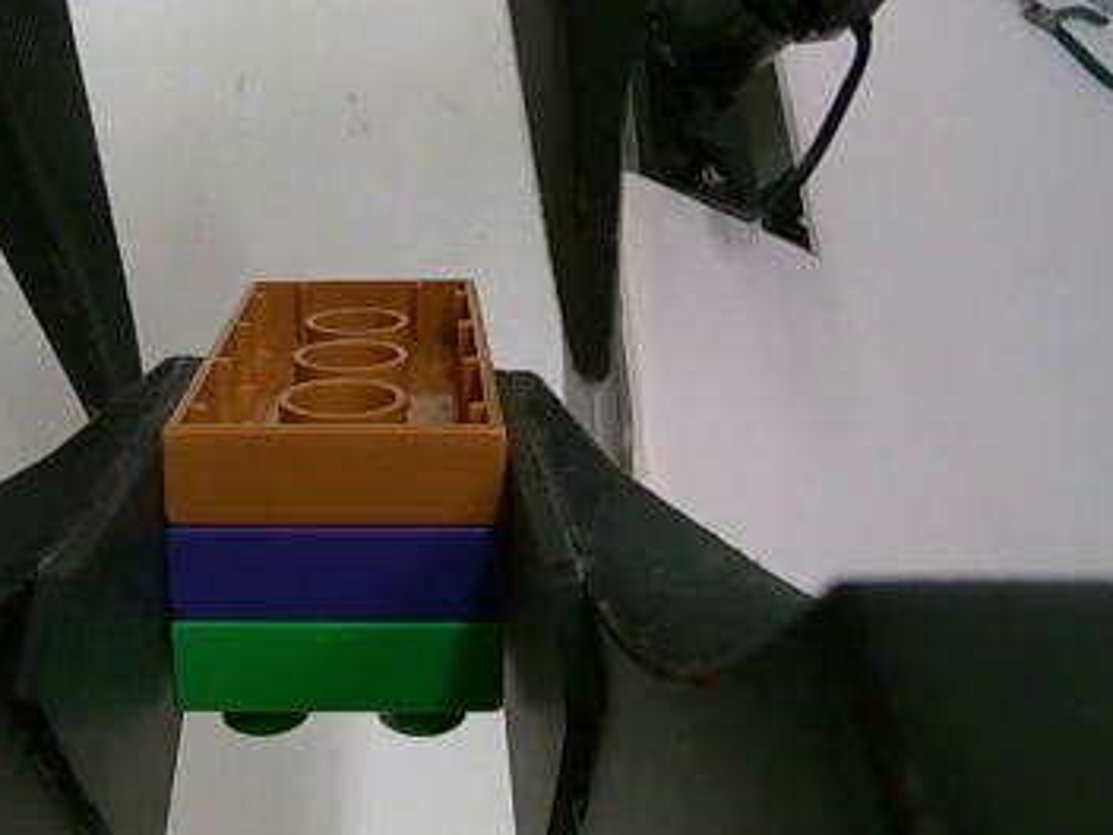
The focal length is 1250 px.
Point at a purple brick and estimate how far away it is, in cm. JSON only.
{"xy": [232, 574], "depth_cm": 11.7}
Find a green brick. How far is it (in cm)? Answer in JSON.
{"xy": [238, 668], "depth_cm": 11.9}
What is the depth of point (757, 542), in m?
0.52
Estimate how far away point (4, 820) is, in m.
0.07
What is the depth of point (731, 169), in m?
0.64
